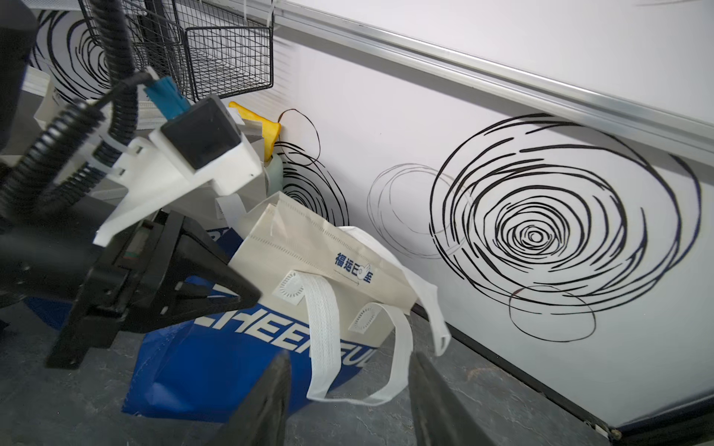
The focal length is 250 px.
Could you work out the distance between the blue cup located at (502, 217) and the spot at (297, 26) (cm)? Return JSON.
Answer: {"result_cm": null}
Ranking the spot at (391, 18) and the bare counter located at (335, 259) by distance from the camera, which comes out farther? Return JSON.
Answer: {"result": null}
Compute the depth of the bag located at (239, 359) in camera coordinates. (Unit: cm) Return JSON.
Answer: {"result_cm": 24}
Check whether the spot at (632, 18) lies at a greater depth than the spot at (224, 49). Return JSON.
Answer: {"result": false}
Is the spot at (530, 299) out past 24 cm from the camera? Return JSON.
Answer: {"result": true}
